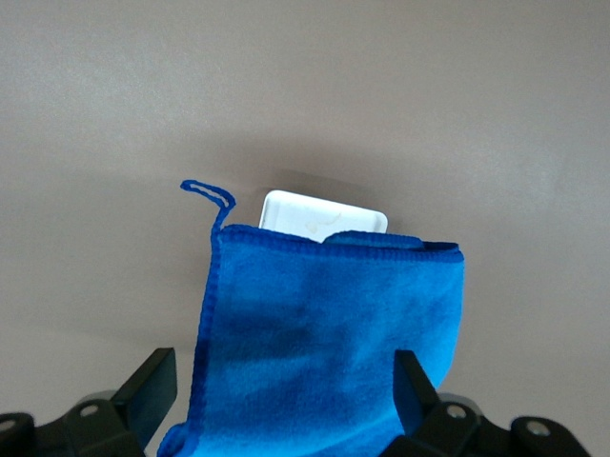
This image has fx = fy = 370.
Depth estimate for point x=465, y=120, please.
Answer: 32.4 cm
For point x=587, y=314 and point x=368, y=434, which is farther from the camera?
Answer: point x=587, y=314
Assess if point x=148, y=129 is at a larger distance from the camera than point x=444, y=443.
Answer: yes
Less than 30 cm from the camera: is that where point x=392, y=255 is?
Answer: yes
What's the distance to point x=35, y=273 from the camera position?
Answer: 29.3 cm
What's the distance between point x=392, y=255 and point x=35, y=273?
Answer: 28.3 cm
